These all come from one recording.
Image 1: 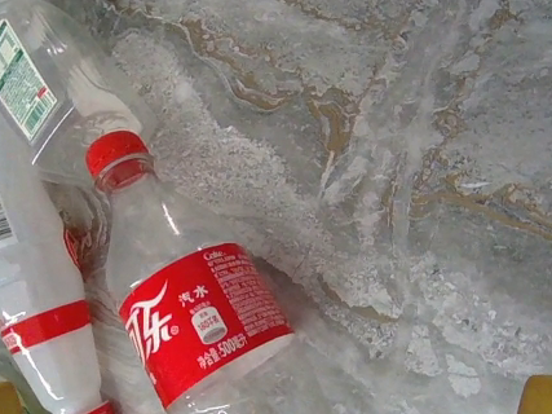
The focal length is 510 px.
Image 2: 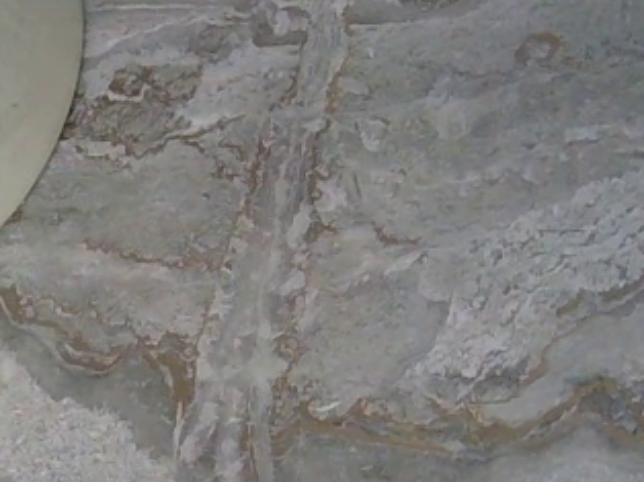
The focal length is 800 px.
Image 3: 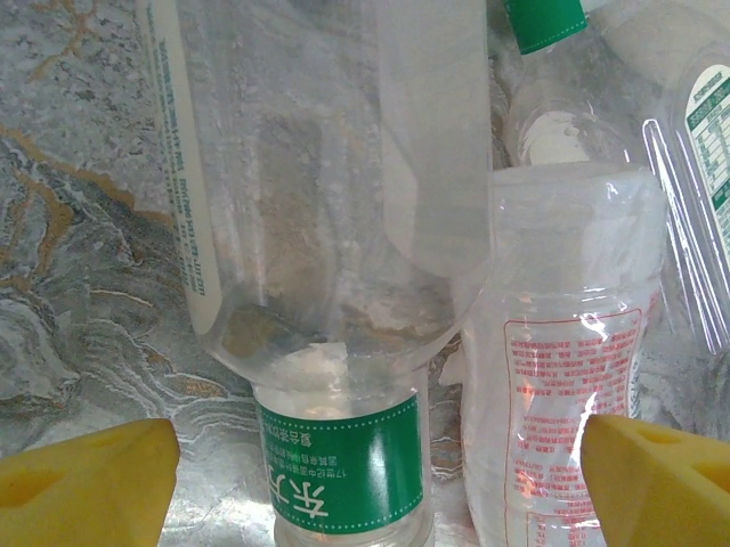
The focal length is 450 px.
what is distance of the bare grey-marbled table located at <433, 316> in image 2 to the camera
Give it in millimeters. 285
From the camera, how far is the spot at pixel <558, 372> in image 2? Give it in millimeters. 264
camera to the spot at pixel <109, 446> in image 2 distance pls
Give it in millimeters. 320
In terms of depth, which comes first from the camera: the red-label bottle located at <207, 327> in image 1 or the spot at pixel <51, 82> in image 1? red-label bottle located at <207, 327> in image 1
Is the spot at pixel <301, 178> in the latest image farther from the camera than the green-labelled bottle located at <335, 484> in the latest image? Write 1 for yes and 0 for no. 1
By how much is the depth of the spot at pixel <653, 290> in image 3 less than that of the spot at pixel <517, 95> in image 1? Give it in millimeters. 87
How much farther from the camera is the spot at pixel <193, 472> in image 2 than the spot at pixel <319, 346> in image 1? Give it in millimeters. 74
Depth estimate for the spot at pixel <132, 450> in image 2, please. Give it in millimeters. 315
